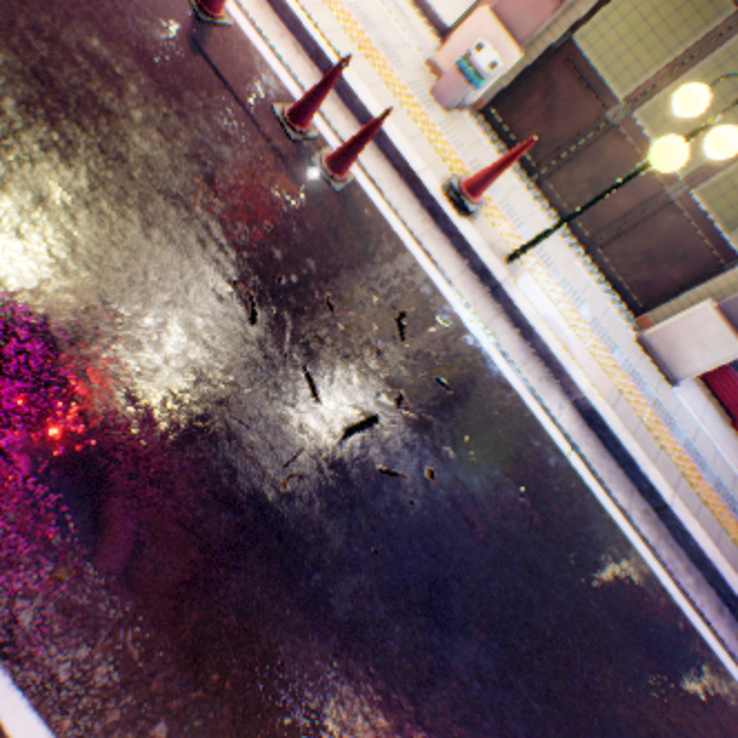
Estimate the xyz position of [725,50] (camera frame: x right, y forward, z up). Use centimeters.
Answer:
(444, 984, 406)

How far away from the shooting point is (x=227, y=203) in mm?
5580

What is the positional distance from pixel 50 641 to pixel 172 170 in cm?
351

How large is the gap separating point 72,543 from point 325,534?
175cm

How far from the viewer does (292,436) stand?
497 cm

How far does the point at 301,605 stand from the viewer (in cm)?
442

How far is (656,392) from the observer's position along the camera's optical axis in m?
8.51

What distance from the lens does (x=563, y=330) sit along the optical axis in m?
7.75

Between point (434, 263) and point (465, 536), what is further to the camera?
point (434, 263)

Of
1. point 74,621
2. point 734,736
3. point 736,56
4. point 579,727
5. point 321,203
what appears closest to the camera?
point 74,621

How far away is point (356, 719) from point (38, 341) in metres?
2.98

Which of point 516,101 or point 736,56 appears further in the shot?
point 736,56

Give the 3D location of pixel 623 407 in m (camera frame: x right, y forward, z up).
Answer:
(2.57, 7.84, -0.41)

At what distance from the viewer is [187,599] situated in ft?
12.9

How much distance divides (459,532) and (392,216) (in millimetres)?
3100

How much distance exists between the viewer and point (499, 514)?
20.0ft

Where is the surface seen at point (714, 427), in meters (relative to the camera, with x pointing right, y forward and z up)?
(3.99, 9.08, -0.70)

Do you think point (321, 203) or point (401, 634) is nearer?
point (401, 634)

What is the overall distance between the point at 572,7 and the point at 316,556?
626 centimetres

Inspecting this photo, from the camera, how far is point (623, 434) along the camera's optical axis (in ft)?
24.9

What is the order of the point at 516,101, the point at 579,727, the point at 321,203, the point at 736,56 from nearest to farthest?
the point at 579,727 → the point at 321,203 → the point at 516,101 → the point at 736,56

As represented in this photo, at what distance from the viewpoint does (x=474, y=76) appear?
310 inches

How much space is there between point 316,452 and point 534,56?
17.7 feet
